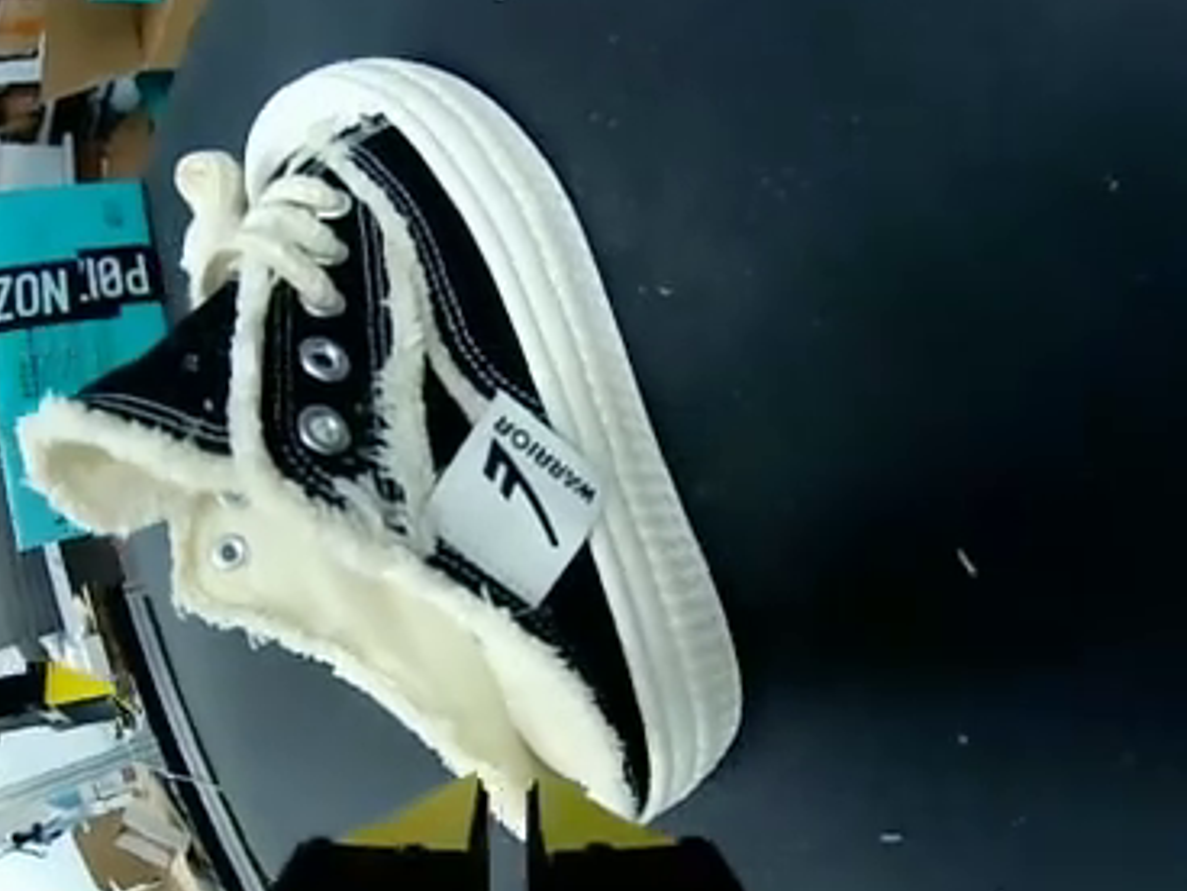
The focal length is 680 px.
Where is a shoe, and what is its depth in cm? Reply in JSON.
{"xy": [417, 469], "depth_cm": 14.1}
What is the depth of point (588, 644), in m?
0.153
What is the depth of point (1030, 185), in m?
0.089
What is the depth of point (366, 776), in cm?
36.6
